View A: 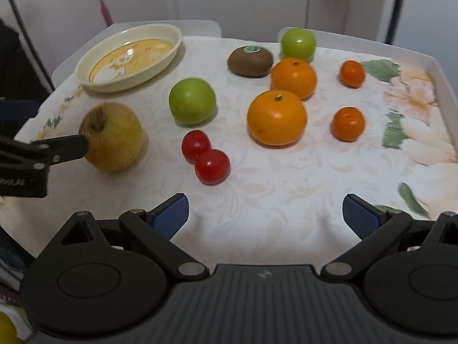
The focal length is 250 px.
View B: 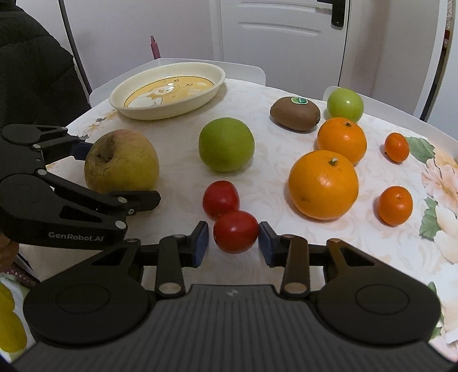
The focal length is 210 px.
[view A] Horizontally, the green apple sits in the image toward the right.
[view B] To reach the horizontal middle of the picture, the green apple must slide right.
